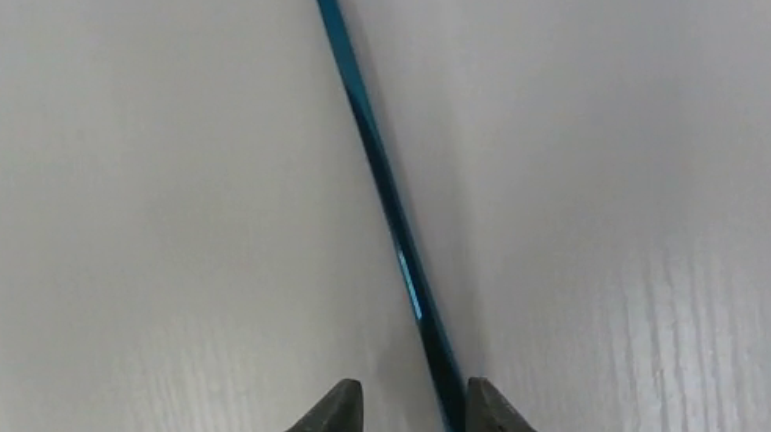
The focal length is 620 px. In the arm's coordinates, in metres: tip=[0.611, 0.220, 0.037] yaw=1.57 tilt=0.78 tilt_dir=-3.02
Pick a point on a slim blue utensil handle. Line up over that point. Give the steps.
Slim blue utensil handle: at (447, 378)
Going straight down, the gripper lands at: (417, 379)
Gap right in the picture ≈ 0.007 m
Gap up in the picture ≈ 0.000 m
Picture right, in the arm's axes = (cos(yaw), sin(yaw)) = (cos(1.57), sin(1.57)) = (0.001, 1.000)
Picture up, in the arm's axes = (-sin(yaw), cos(yaw)) = (-1.000, 0.001)
Move = gap right × picture right + gap up × picture up = 0.007 × (0.001, 1.000) + 0.000 × (-1.000, 0.001) = (0.000, 0.007) m
Target = tip + move = (0.611, 0.220) + (0.000, 0.007) = (0.611, 0.227) m
Length of the move = √(0.000² + 0.007²) = 0.007 m
Lined up before moving (within 0.02 m)? 0.007 < 0.02, so yes
